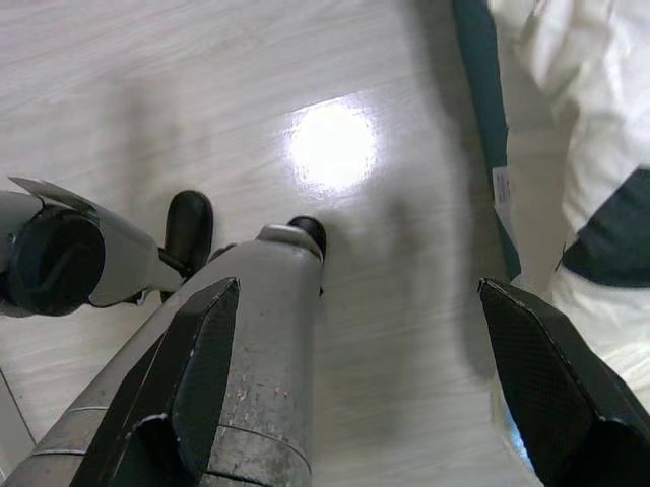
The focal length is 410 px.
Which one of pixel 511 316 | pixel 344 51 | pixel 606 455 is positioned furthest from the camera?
pixel 344 51

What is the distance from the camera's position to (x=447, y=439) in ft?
2.277

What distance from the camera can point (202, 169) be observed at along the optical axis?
0.654 meters

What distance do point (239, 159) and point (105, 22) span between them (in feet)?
0.920

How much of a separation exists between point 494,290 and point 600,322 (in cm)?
15.2

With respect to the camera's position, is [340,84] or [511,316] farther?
[340,84]

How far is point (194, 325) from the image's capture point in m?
0.085

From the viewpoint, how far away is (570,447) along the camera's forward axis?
0.071 m

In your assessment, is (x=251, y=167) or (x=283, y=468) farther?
(x=251, y=167)

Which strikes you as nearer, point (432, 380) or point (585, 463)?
point (585, 463)

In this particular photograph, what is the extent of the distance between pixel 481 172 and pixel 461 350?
0.275 meters

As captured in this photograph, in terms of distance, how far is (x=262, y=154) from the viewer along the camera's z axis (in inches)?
25.20

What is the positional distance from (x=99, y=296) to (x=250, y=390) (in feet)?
0.861

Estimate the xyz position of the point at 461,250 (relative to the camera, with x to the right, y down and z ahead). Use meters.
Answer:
(0.212, 0.013, 0.628)

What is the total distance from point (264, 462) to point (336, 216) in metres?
0.536

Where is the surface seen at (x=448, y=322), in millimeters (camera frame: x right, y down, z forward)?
(199, 125, 649)

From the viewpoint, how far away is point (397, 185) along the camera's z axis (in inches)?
24.52

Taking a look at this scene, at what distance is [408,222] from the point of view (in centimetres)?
63.0

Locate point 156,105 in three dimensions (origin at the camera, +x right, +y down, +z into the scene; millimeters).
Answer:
(-249, -209, 643)

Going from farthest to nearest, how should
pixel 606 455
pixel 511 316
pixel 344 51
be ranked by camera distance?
pixel 344 51
pixel 511 316
pixel 606 455

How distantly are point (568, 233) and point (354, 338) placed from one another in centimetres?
47.9

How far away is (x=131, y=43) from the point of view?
2.067 ft

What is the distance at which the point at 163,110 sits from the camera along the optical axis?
0.644m
